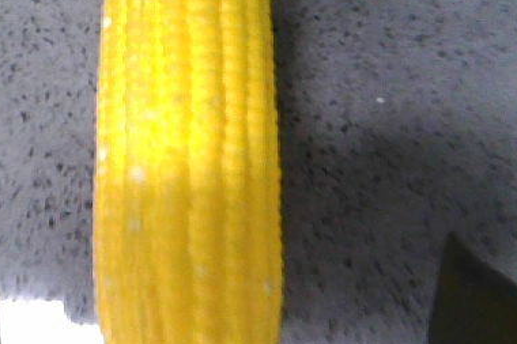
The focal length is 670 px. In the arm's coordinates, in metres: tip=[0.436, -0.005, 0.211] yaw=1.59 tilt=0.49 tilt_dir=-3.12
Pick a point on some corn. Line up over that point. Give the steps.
Corn: pixel (187, 253)
Going straight down, the gripper lands at: (216, 283)
Error right in the picture ≈ -0.007 m
Error up in the picture ≈ 0.007 m
Picture right, in the arm's axes = (cos(yaw), sin(yaw)) = (cos(1.59), sin(1.59)) = (-0.019, 1.000)
Picture up, in the arm's axes = (-sin(yaw), cos(yaw)) = (-1.000, -0.019)
Move = error right × picture right + error up × picture up = -0.007 × (-0.019, 1.000) + 0.007 × (-1.000, -0.019) = (-0.007, -0.007) m
Target = tip + move = (0.436, -0.005) + (-0.007, -0.007) = (0.429, -0.012) m
Distance to move = √((-0.007)² + (-0.007)²) = 0.010 m
Already lined up (within 0.02 m)? 0.010 < 0.02, so yes
